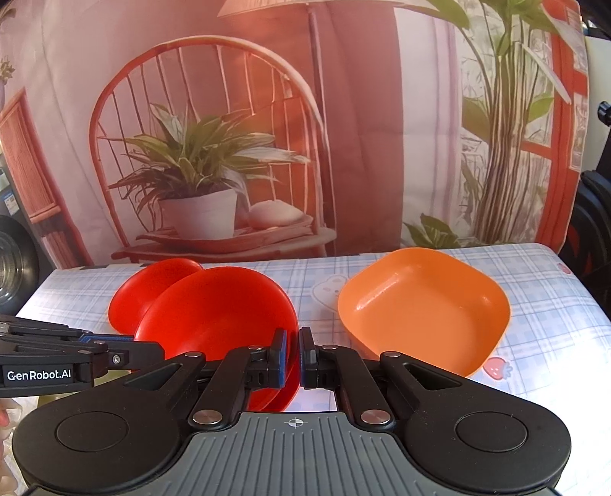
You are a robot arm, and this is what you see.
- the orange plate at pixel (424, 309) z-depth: 0.26 meters
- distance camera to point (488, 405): 0.05 meters
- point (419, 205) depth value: 0.43 meters
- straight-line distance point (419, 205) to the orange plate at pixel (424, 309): 0.23 meters
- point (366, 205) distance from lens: 0.44 meters
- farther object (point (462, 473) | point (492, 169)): Point (492, 169)
